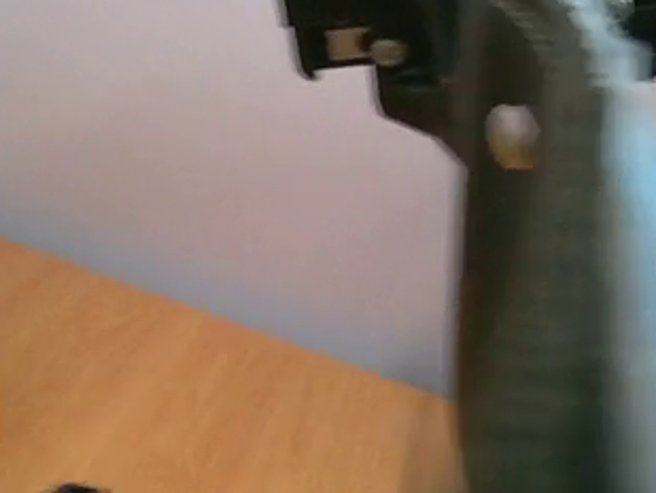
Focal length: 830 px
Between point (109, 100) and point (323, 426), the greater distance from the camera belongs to point (109, 100).
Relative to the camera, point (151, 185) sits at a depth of 31.7 inches.
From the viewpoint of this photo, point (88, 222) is 32.5 inches away.
